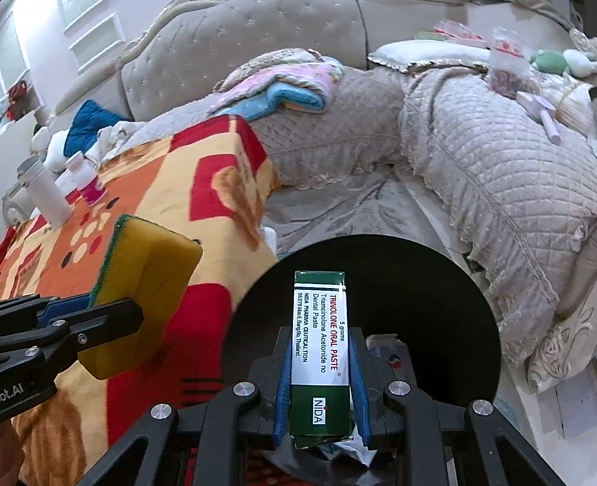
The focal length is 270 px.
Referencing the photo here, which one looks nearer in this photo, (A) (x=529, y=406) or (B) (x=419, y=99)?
(A) (x=529, y=406)

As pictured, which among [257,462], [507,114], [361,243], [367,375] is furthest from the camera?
[507,114]

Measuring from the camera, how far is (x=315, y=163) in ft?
3.51

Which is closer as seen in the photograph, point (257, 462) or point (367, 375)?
point (367, 375)

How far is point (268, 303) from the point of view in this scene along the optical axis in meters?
0.23

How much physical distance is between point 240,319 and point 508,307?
2.009 ft

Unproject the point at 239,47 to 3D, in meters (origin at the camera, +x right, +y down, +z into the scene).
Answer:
(-0.328, -1.056, 1.180)

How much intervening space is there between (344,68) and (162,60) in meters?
1.03

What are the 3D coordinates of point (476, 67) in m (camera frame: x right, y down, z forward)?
(0.780, -0.823, 0.863)

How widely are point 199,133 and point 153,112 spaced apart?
128.8 centimetres

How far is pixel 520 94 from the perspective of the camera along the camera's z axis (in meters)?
0.57

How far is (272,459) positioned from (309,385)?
0.08m

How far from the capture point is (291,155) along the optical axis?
1036 mm

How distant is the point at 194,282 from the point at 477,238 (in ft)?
2.29

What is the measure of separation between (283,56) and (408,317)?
1098 mm

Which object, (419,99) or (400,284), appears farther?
(419,99)

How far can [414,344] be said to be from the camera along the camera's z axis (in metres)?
0.28

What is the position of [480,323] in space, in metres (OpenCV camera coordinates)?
(0.135, 0.057, 0.165)

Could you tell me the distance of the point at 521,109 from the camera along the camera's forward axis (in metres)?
0.54

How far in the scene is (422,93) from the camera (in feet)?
2.73

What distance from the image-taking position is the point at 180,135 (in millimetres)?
521

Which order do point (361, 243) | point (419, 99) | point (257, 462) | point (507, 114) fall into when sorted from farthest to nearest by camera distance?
point (419, 99), point (507, 114), point (361, 243), point (257, 462)

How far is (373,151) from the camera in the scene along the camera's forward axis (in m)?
1.06
